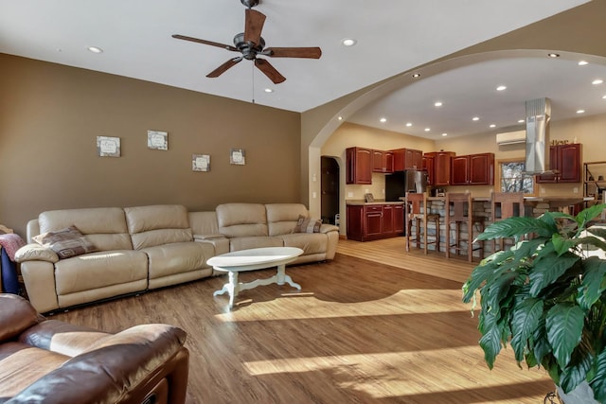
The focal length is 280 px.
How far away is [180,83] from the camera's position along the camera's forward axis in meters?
4.40

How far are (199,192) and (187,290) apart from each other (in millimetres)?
1947

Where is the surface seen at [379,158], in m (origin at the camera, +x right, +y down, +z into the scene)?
(2.02, -1.15, 7.32)

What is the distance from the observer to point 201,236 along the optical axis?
4.14m

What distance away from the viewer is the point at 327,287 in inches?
136

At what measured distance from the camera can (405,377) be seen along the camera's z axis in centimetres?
175

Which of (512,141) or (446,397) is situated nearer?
(446,397)

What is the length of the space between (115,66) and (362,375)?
4619 millimetres

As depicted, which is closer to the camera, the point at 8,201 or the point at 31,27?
the point at 31,27

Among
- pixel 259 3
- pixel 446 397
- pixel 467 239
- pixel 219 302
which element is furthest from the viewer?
pixel 467 239

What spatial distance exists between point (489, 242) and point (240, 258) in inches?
172

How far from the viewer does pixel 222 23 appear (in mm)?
2812

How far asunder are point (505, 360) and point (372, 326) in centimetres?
94

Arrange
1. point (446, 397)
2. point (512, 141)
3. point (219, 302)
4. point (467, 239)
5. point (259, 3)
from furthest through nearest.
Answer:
point (512, 141), point (467, 239), point (219, 302), point (259, 3), point (446, 397)

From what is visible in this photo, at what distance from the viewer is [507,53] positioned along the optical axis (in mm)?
3035

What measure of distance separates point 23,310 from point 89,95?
3561 millimetres

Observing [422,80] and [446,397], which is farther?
[422,80]

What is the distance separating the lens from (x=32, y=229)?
324 cm

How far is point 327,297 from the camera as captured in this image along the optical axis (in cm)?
311

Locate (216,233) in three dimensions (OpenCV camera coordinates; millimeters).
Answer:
(-1394, 503, 4457)

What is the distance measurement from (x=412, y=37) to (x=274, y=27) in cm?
151

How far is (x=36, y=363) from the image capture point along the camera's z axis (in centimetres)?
112

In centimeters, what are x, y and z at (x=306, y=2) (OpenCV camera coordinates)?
(3, -179, 248)
